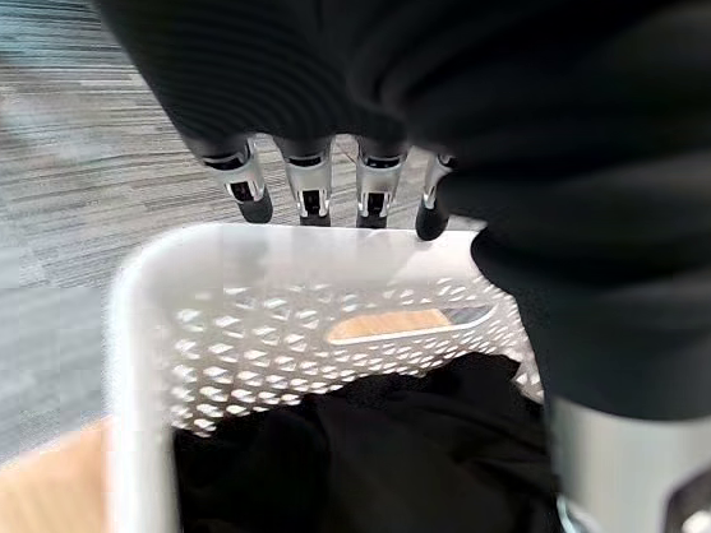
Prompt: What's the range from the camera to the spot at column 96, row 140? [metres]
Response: Approx. 0.817 metres.

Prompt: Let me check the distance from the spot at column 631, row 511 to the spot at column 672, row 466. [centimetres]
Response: Approx. 1.6 centimetres.

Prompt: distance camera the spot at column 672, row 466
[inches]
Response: Approx. 2.8 inches.

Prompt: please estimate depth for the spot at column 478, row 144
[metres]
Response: Approx. 0.062 metres.

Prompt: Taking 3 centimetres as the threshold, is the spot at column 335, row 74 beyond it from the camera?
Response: Yes.

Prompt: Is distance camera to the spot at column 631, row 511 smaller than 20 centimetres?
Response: Yes.

